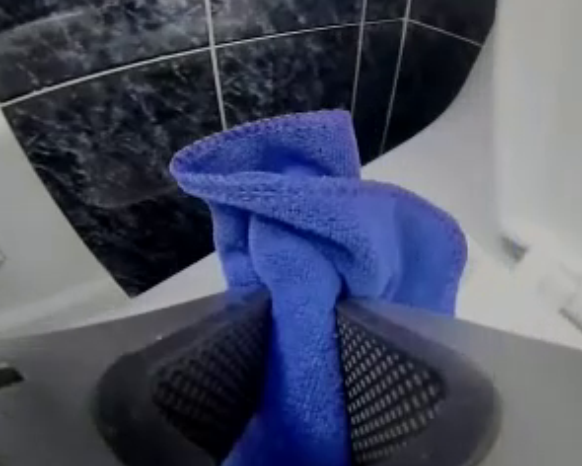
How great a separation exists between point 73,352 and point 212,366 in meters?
0.036

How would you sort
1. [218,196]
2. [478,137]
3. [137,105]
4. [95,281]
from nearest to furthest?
[218,196] < [478,137] < [137,105] < [95,281]

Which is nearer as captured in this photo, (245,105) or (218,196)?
(218,196)

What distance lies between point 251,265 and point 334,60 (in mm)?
378

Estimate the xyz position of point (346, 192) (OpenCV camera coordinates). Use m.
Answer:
(0.018, -0.013, 0.096)

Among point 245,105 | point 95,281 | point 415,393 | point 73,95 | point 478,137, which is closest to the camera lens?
point 415,393

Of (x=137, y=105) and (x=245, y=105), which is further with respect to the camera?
(x=245, y=105)

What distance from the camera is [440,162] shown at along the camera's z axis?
0.671 ft

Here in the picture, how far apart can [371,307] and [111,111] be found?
0.316m

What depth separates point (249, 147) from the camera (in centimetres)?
10.2

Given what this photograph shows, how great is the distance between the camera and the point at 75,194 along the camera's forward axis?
1.056 feet

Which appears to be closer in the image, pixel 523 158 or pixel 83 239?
pixel 523 158

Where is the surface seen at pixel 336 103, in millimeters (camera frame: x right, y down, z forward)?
(73, -205, 443)

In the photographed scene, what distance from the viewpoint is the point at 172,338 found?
7.7 cm

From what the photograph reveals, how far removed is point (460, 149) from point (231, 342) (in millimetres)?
214

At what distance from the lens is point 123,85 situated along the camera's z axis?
26.2cm

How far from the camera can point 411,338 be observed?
8.0 centimetres

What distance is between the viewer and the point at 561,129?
104 millimetres

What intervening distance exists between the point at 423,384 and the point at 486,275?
91 millimetres

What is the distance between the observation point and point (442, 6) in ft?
1.059

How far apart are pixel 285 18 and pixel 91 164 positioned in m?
0.288

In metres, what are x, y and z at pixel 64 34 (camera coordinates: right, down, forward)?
(-0.213, -0.163, 0.194)

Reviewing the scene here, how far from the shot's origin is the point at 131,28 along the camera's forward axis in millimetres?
222
